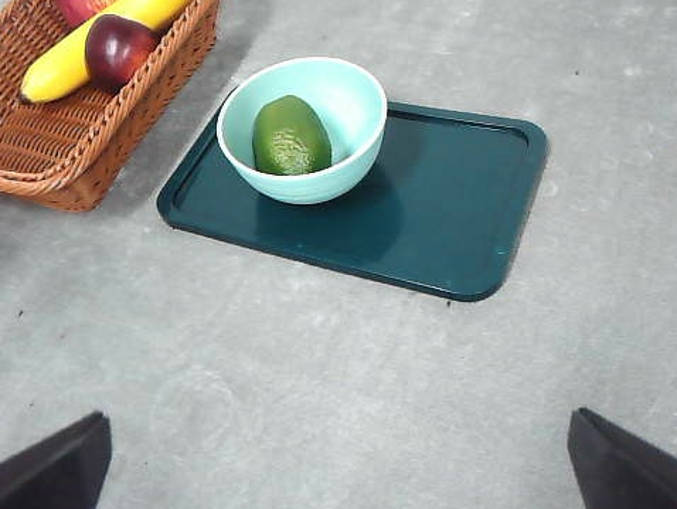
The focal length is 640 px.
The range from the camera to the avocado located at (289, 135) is 17.9 in.
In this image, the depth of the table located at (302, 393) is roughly 15.3 in.
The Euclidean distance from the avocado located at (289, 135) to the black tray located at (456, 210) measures 5.1 in.
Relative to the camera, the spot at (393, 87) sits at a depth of 21.5 in.
